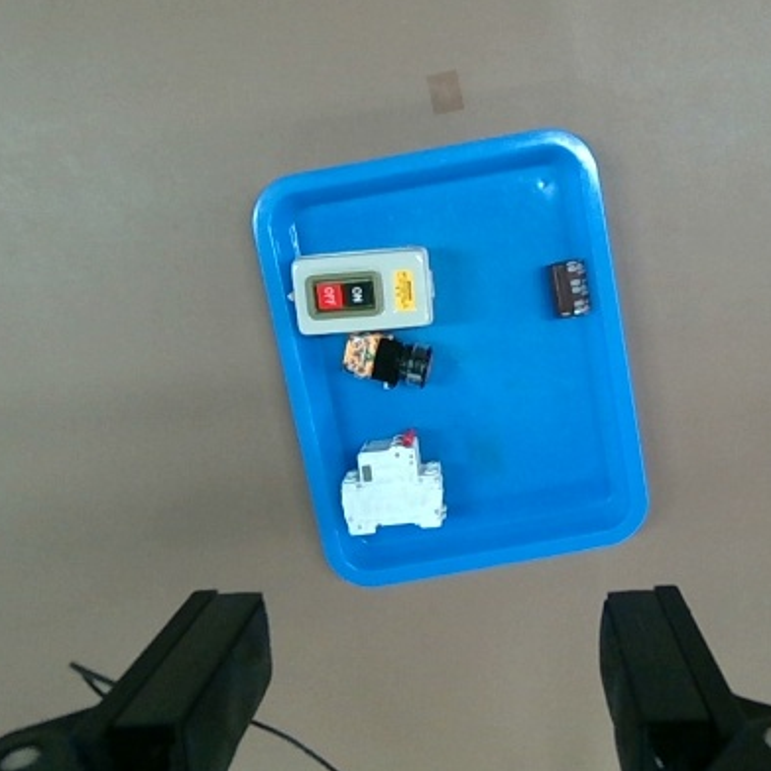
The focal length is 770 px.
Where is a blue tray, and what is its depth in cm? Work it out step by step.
Pixel: (524, 412)
Endpoints: (417, 154), (492, 566)
Span in pixels = √((492 − 417)² + (566 − 154)²) = 419 px
Actual span ≈ 33.4 cm
Depth = focal length × actual span / span in pixels = 770 × 33.4 / 419 = 61.4 cm
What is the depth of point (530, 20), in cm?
58.3
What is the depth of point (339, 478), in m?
0.621
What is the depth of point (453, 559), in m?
0.623
